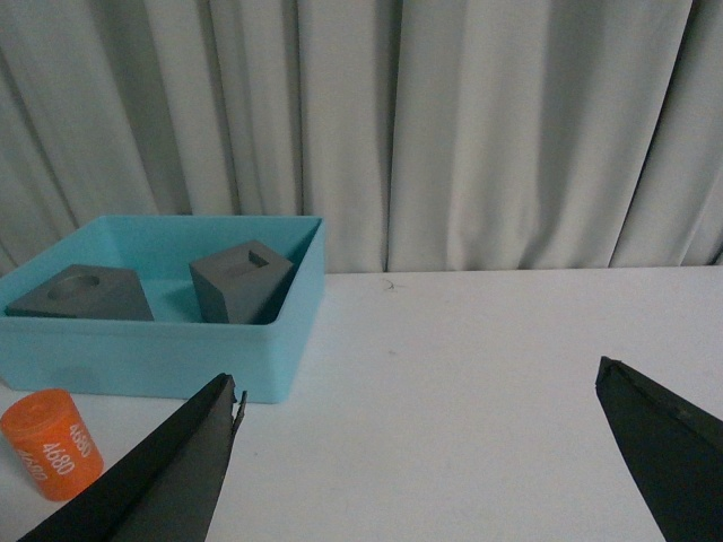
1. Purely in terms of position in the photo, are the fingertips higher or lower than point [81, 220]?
lower
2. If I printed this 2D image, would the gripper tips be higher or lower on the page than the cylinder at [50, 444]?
higher
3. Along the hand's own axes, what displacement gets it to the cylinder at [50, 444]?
left: 24.2 cm, down: 20.6 cm, forward: 14.9 cm
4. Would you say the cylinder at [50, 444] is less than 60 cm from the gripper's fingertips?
yes
